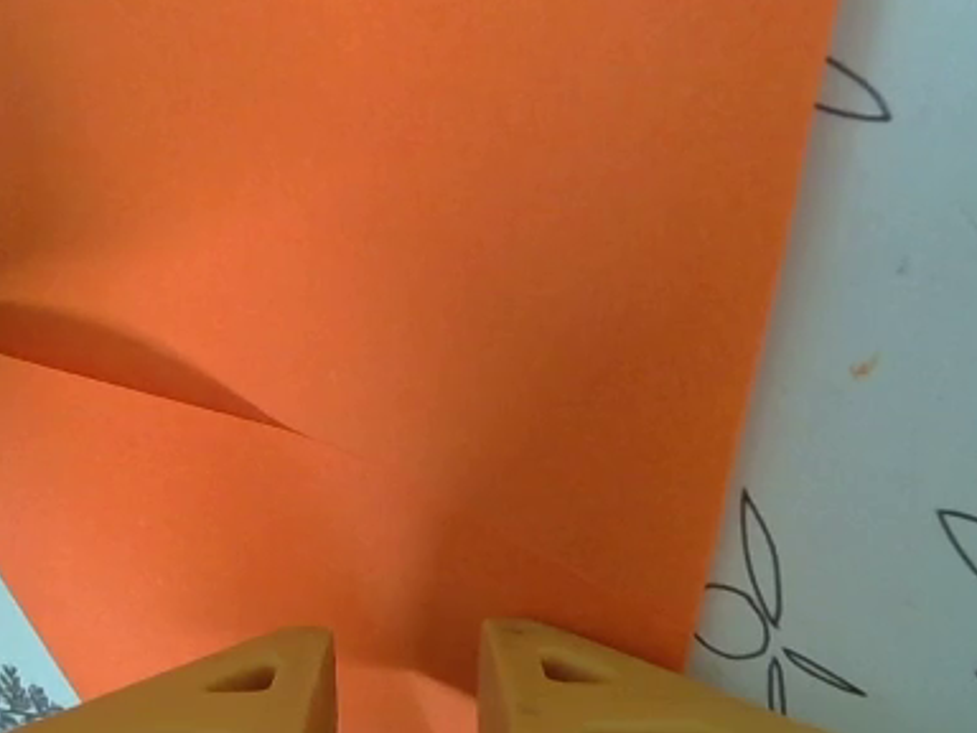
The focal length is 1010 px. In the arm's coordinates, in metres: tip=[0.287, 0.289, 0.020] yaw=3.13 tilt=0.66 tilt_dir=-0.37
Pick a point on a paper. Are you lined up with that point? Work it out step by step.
Paper: pixel (400, 82)
Spot straight below the gripper: (424, 661)
Offset right in the picture ≈ -0.003 m
Offset up in the picture ≈ 0.054 m
Picture right, in the arm's axes = (cos(yaw), sin(yaw)) = (cos(3.13), sin(3.13)) = (-1.000, 0.012)
Picture up, in the arm's axes = (-sin(yaw), cos(yaw)) = (-0.012, -1.000)
Move = offset right * picture right + offset up * picture up = -0.003 * (-1.000, 0.012) + 0.054 * (-0.012, -1.000) = (0.002, -0.054) m
New position = tip + move = (0.287, 0.289) + (0.002, -0.054) = (0.289, 0.235) m
Length of the move = sqrt(0.002^2 + (-0.054)^2) = 0.054 m
Lined up (within 0.02 m)? 0.054 >= 0.02, so no
